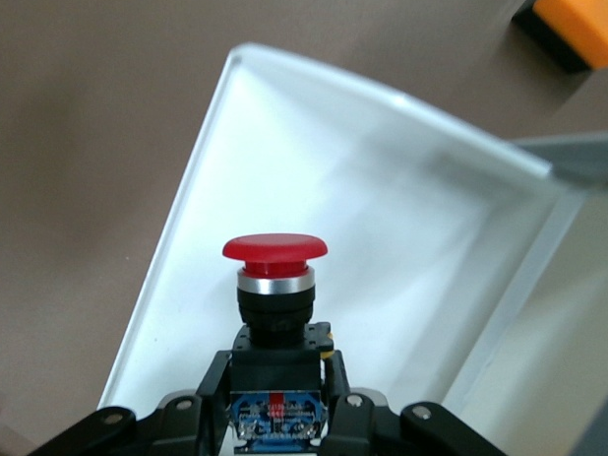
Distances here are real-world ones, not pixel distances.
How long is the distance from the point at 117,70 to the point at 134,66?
1.6 cm

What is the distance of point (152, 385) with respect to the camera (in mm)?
236

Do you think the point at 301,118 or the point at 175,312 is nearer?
the point at 301,118

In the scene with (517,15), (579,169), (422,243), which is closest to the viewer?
(579,169)

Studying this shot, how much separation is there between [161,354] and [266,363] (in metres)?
0.124

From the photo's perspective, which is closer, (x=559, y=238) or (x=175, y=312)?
(x=559, y=238)

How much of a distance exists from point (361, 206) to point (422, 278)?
0.058 meters

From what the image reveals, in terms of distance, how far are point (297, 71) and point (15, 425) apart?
1.639ft

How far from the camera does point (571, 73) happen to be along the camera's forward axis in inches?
13.34

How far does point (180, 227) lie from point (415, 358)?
0.540ft

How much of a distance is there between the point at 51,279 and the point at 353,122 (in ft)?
1.161

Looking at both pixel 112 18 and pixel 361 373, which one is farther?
pixel 112 18

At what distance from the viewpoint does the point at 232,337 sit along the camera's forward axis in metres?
0.233

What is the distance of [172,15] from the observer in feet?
1.083

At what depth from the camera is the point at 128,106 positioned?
347 mm

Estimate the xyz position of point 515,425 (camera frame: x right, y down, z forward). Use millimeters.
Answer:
(161, 151, 286)

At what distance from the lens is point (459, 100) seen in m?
0.347

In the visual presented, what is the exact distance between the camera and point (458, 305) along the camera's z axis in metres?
0.229

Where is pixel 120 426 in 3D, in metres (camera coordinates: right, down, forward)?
(-0.050, 0.055, 0.103)

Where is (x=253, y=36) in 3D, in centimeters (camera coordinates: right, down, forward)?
(-4.5, -16.8, 33.5)

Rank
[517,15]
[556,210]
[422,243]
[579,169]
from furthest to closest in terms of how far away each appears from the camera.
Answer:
[517,15], [422,243], [556,210], [579,169]

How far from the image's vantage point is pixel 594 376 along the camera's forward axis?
25.2 centimetres

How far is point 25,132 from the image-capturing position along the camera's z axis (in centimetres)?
35.0
